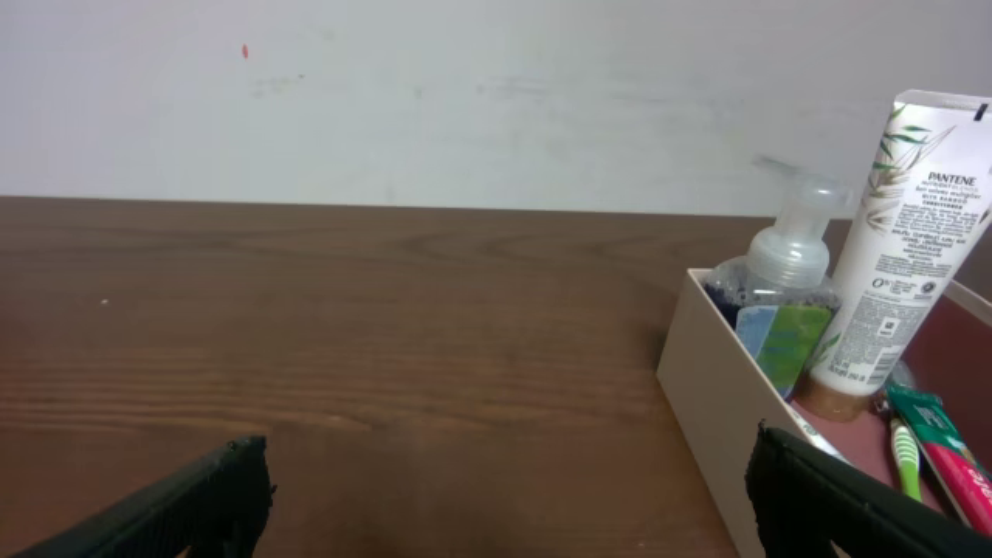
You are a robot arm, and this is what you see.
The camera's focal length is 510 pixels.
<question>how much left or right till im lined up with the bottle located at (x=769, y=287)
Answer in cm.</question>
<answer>16 centimetres to the right to line up with the bottle located at (x=769, y=287).</answer>
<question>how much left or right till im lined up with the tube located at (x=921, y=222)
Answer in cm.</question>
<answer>23 centimetres to the right to line up with the tube located at (x=921, y=222).</answer>
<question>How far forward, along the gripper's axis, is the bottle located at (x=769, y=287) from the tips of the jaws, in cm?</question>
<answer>19 centimetres forward.</answer>
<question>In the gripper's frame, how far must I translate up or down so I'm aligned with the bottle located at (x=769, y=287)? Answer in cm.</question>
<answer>The up/down offset of the bottle located at (x=769, y=287) from the tool axis, in the tool frame, is 6 centimetres down.</answer>
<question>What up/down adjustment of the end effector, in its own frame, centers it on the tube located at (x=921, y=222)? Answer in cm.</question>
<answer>The up/down offset of the tube located at (x=921, y=222) from the tool axis, in the end effector's frame, is 2 centimetres down.</answer>
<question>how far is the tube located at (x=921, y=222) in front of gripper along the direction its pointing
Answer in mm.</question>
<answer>192 millimetres in the pointing direction.</answer>
